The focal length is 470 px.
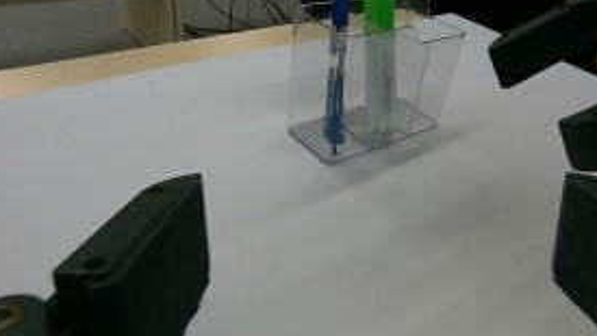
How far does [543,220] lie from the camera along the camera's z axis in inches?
12.46

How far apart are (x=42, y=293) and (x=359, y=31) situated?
0.858 feet

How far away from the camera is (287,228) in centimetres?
29.6

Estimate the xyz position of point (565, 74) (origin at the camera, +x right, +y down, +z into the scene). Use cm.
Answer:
(32.0, -11.2, 53.3)

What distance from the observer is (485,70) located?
52.0cm

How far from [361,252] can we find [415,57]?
0.15 metres

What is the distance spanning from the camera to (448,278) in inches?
10.63

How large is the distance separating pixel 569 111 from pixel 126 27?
2.11 metres

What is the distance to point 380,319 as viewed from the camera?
0.804 ft

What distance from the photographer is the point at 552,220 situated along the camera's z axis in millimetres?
317

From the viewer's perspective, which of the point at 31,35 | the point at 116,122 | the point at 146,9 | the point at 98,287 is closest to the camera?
the point at 98,287

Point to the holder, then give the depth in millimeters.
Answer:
(422, 70), 348 millimeters

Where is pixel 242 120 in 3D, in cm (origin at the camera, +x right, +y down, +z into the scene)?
(-4.5, -3.9, 39.5)

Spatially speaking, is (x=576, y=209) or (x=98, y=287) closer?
(x=98, y=287)

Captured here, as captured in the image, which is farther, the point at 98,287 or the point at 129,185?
the point at 129,185

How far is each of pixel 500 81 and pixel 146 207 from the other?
0.20m

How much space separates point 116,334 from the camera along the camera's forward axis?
0.07 meters

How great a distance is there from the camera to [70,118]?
0.38m
